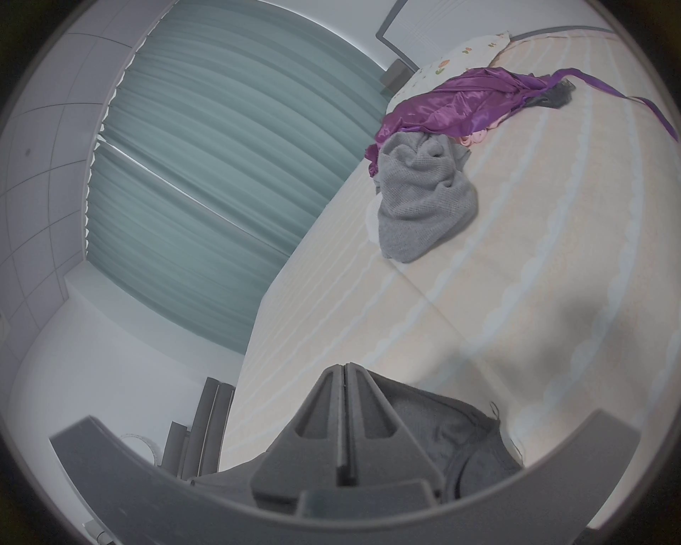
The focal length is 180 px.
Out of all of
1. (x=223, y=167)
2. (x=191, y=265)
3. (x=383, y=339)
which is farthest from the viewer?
(x=191, y=265)

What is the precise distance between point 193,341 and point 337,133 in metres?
2.750

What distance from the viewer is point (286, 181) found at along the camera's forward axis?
1.306 m

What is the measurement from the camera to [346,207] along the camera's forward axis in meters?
0.679

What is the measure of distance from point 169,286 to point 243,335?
1051 millimetres

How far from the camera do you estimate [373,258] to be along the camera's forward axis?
345 millimetres

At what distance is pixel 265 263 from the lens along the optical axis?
63.37 inches

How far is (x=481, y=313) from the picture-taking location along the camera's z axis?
0.468 ft

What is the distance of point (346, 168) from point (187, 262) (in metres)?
1.711

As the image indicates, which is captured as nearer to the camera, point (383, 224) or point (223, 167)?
point (383, 224)

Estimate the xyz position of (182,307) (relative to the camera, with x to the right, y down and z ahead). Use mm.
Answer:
(-1824, 403, 1714)

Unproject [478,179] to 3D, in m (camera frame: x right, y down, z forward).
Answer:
(0.204, -0.137, 0.213)

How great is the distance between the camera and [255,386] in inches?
20.46

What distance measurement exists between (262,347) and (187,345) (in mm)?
2000

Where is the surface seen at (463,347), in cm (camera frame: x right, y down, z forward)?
(11.3, 6.8, 14.2)

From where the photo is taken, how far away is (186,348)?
5.733 ft

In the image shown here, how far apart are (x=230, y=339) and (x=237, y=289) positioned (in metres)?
0.844

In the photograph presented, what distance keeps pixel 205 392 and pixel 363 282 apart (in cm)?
235.9

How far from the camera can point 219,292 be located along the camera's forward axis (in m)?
1.711

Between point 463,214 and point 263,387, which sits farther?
point 263,387

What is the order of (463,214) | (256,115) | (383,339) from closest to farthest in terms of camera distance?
(463,214), (383,339), (256,115)

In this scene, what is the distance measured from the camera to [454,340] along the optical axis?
0.153 meters

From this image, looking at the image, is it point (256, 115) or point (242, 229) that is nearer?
point (256, 115)
